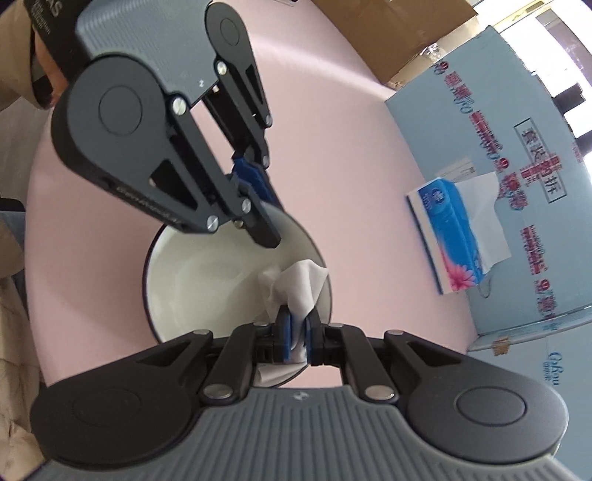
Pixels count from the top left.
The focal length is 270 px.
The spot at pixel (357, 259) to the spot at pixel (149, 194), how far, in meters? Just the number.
0.227
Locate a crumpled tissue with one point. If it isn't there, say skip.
(296, 281)
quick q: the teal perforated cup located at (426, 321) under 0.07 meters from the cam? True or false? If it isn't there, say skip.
skip
